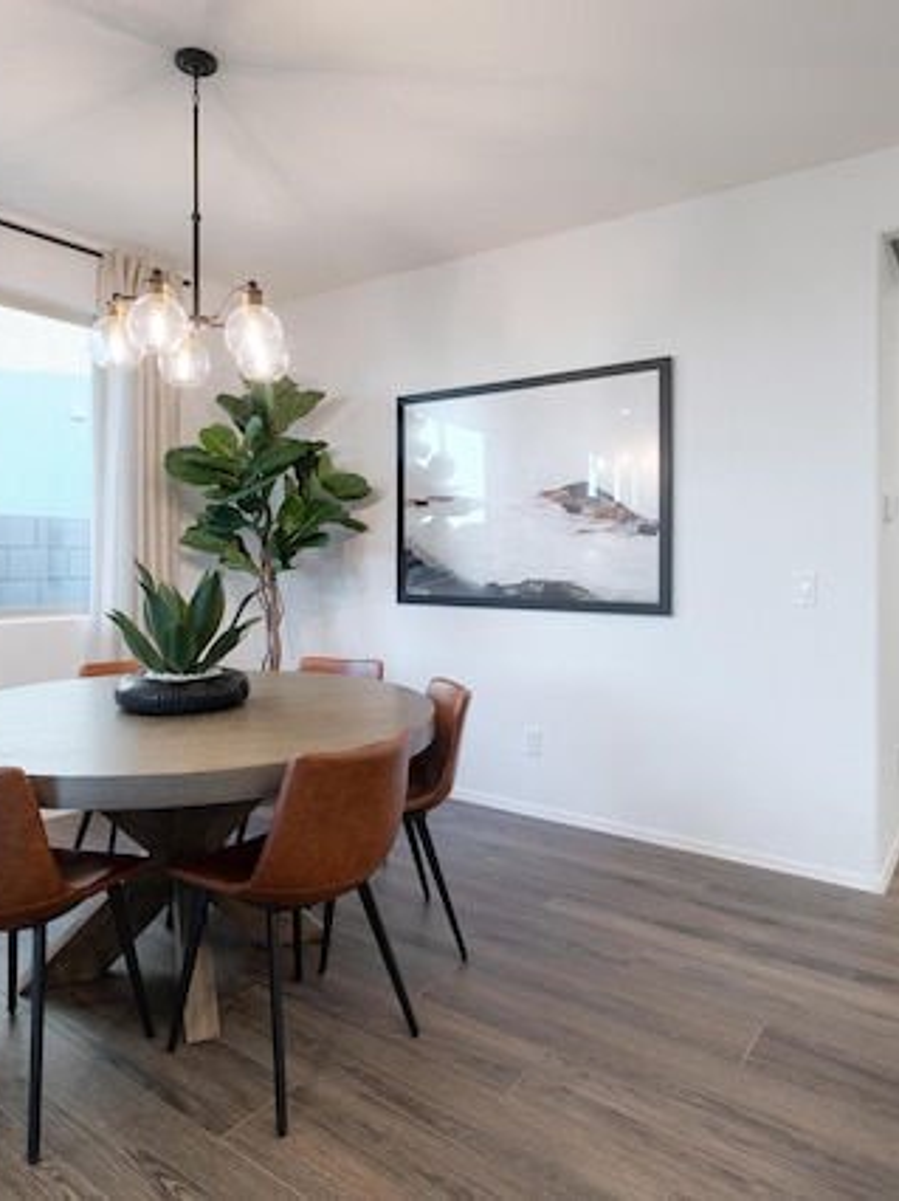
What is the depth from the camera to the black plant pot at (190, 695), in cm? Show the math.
Edge pixels: (114, 697), (249, 690)
True span across the view ≈ 37.9 cm
Apparent span = sqrt((249 - 114)^2 + (697 - 690)^2) = 135 px
Focal length ≈ 810 px
Depth = focal length * true span / apparent span = 810 * 37.9 / 135 = 227.4 cm
